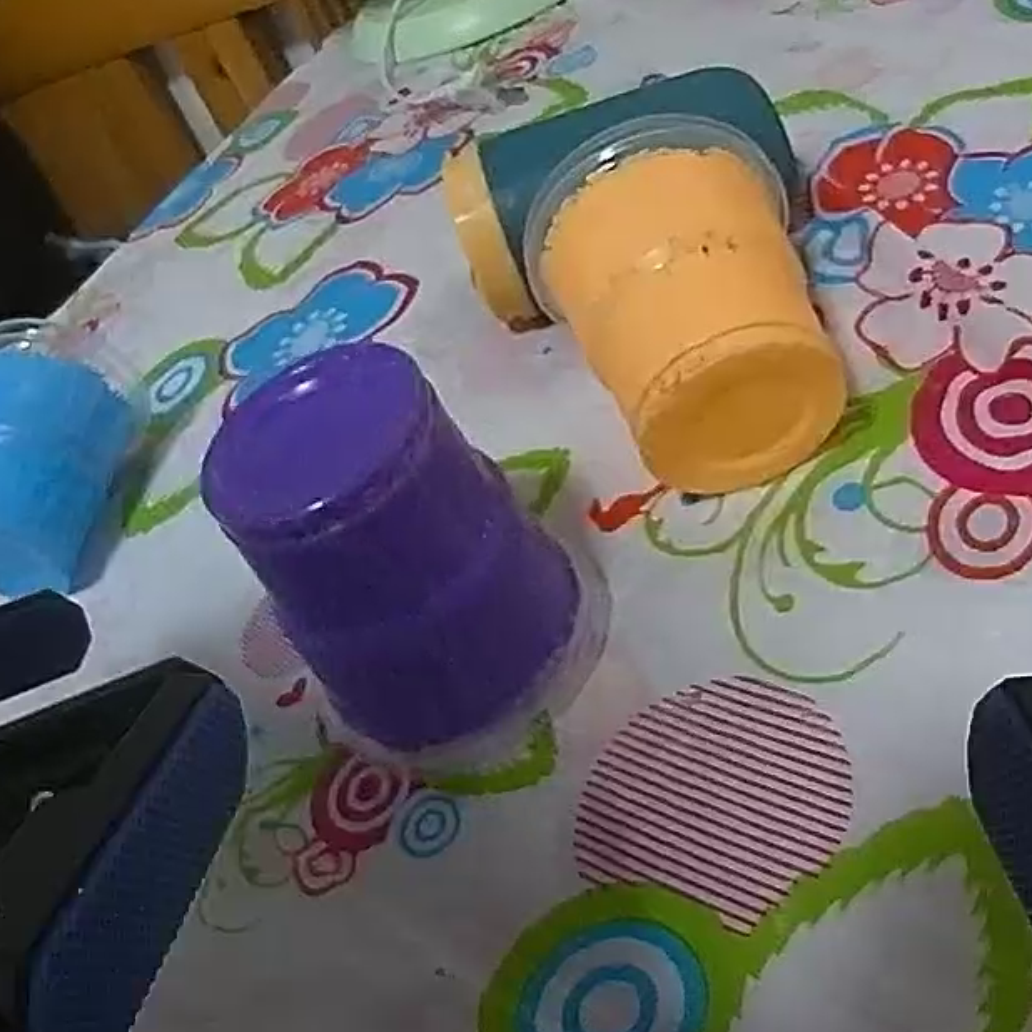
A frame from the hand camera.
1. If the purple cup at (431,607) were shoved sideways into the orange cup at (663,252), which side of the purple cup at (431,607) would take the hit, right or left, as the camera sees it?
Right.
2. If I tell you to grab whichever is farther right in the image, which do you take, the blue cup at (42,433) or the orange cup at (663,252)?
The orange cup.
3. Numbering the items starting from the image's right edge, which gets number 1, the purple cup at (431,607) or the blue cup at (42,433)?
The purple cup.
